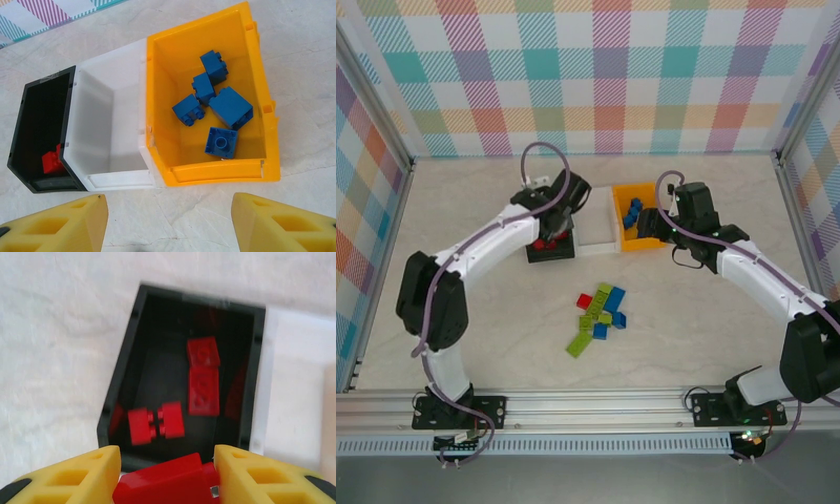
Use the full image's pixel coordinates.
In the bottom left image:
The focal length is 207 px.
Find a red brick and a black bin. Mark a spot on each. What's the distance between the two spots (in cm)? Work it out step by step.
Red brick: at (157, 485), depth ≈ 7.2 cm
Black bin: at (122, 372), depth ≈ 17.6 cm
Difference in the image plane ≈ 5.4 cm
Depth difference = 17.6 - 7.2 = 10.4 cm
Total distance = √(difference in the image plane² + depth difference²) = √(5.4² + 10.4²) = 11.7 cm
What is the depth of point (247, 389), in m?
0.171
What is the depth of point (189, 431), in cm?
23.7
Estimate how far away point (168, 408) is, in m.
0.214
